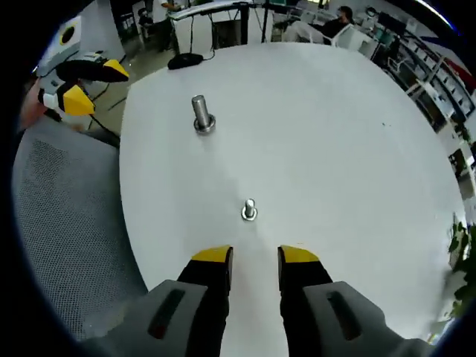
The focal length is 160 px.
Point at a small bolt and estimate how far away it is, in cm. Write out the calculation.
Pixel: (249, 210)
Edge pixels: (249, 198), (249, 220)
Apparent size = 220 - 198 = 22 px
True size ≈ 2.9 cm
Distance from the camera = focal length · true size / apparent size = 160 · 2.9 / 22 = 21.1 cm
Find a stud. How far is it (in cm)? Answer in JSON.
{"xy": [201, 113], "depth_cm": 21.0}
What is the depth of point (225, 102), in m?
0.281
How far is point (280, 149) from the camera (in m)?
0.239
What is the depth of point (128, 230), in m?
0.184
